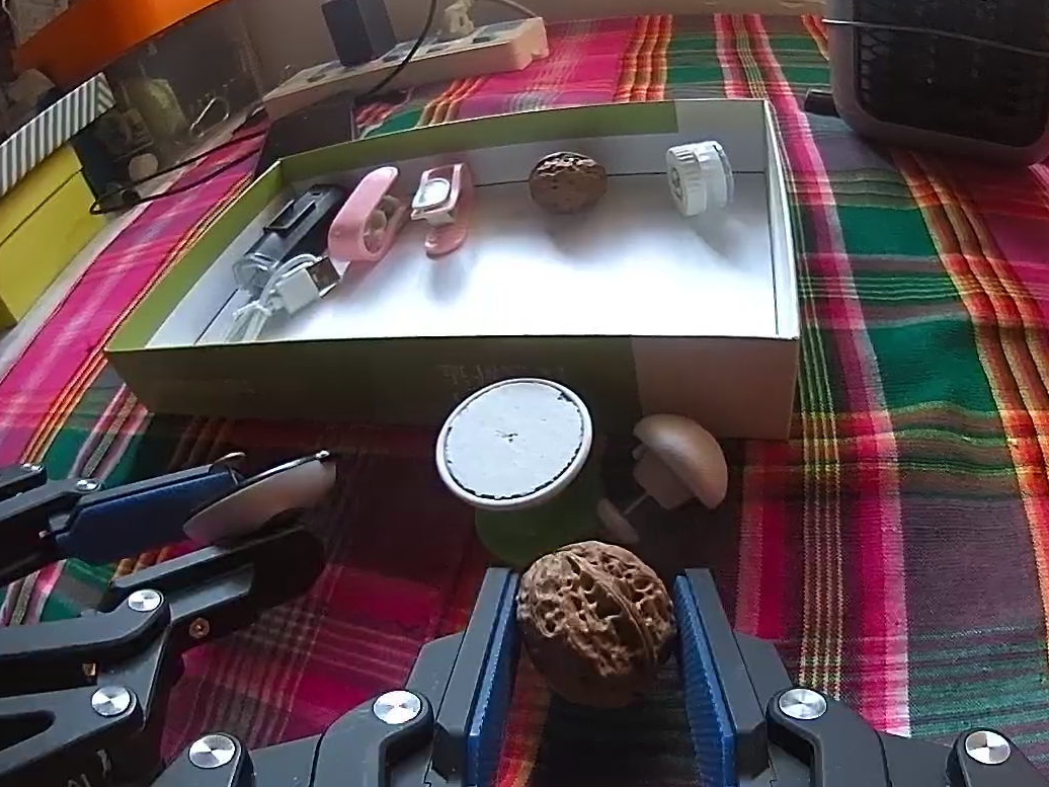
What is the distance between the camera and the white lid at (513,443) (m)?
0.129 meters
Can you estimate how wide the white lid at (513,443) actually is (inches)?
1.3 inches
